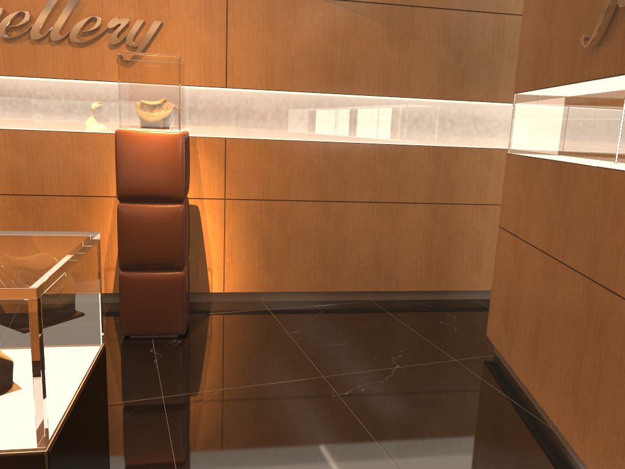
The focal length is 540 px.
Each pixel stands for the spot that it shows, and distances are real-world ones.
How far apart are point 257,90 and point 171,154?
1145 mm

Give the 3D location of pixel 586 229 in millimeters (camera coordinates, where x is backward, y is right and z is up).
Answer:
(-2586, 1308, 22)

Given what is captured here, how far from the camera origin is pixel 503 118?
4.87 meters

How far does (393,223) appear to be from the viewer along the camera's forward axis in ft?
16.1

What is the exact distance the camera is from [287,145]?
4.61m

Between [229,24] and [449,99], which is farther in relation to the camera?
[449,99]

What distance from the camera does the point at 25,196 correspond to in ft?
14.3

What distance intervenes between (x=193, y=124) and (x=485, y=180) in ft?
8.67

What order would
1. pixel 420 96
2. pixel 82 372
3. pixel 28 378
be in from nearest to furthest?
pixel 28 378 → pixel 82 372 → pixel 420 96

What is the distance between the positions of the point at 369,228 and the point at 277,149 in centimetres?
109

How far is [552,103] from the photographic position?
3.05 metres

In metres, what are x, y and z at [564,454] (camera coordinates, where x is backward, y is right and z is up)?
(-2.75, 1.28, -1.12)

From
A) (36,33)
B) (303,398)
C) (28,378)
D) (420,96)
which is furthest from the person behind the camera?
(420,96)

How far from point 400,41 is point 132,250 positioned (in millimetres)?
2773

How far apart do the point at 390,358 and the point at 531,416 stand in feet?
3.33

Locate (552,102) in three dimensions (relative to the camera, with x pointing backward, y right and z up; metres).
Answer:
(-3.06, 1.36, 0.74)

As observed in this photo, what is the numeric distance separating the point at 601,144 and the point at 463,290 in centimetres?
282

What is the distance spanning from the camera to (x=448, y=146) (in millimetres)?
4843

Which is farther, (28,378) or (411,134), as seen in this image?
(411,134)

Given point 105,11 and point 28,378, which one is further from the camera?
point 105,11

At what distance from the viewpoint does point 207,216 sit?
4.62m

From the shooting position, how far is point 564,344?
2752mm

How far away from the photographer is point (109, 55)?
424 centimetres
